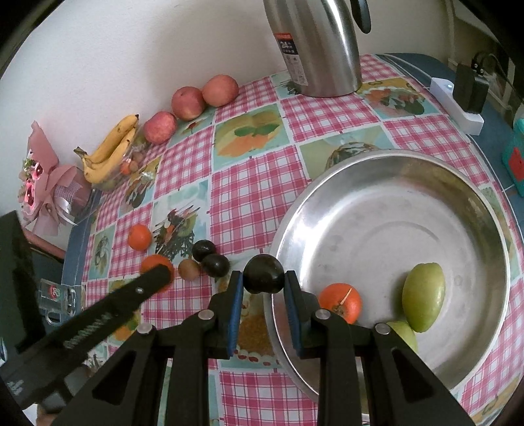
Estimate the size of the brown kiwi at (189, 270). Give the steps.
True size ~ 2.5 cm
Opposite edges: (180, 261), (197, 278)
Size in the image = sqrt((197 - 180)**2 + (278 - 261)**2) = 24 px
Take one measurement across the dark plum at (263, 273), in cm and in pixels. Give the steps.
True size ~ 2.4 cm
Opposite edges: (263, 253), (263, 292)
Size in the image = 292 - 253 = 39 px
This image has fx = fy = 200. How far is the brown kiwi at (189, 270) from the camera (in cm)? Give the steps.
Distance from the camera = focal length * true size / size in the image = 200 * 2.5 / 24 = 20.8 cm
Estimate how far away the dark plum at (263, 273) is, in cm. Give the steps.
Distance from the camera = focal length * true size / size in the image = 200 * 2.4 / 39 = 12.3 cm
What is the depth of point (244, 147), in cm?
26.5
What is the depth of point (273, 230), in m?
0.202
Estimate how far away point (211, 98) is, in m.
0.325
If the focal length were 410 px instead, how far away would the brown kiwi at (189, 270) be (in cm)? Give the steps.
Distance from the camera = focal length * true size / size in the image = 410 * 2.5 / 24 = 42.7 cm
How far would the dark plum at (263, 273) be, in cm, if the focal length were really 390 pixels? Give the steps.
Distance from the camera = focal length * true size / size in the image = 390 * 2.4 / 39 = 24.0 cm
